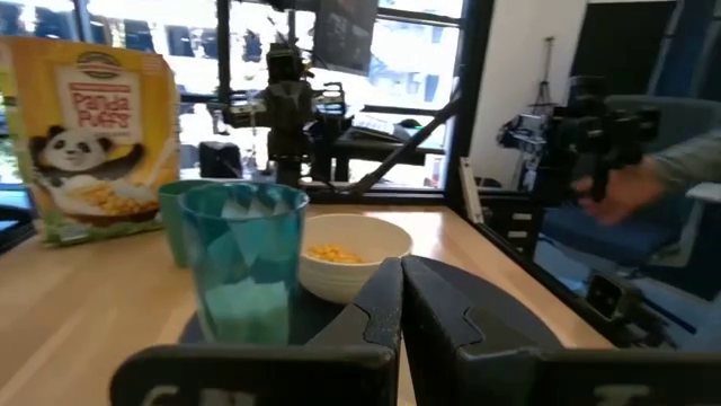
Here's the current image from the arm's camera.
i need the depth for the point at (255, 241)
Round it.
9 inches
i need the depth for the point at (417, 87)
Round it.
140 inches
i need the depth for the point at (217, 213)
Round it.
11 inches
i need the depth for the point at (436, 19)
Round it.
133 inches
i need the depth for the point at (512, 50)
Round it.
130 inches
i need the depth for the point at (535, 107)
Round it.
138 inches
